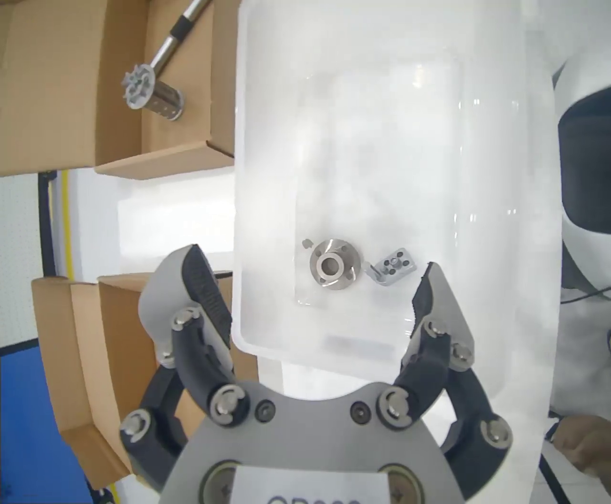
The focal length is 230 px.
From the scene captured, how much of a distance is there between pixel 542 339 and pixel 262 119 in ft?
1.15

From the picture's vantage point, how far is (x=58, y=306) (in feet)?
1.28

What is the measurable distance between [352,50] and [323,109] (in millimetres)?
65

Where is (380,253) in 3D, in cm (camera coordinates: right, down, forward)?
(8.5, -0.1, 23.2)

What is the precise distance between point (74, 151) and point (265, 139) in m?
0.26

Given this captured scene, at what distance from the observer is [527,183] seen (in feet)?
0.61

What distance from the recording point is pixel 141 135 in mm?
337

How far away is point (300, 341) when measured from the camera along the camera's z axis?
0.27 meters

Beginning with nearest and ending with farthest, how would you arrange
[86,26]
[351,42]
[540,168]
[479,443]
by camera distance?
1. [479,443]
2. [540,168]
3. [351,42]
4. [86,26]

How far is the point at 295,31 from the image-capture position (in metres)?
0.24

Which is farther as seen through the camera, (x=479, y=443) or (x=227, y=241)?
(x=227, y=241)

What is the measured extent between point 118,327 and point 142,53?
42.7cm

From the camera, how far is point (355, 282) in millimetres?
243

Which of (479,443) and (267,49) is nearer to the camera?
(479,443)

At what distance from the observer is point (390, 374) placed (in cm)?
23.2

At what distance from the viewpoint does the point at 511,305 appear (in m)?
0.20

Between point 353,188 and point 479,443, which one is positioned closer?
point 479,443

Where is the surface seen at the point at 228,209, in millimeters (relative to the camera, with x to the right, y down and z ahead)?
(-86, -56, 288)

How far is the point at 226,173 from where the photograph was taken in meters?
0.29

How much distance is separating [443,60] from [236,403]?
0.30 m

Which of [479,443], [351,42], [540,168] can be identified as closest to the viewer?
[479,443]

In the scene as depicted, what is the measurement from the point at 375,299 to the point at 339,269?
0.05m

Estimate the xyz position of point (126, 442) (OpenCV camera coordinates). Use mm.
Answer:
(-50, 56, 62)
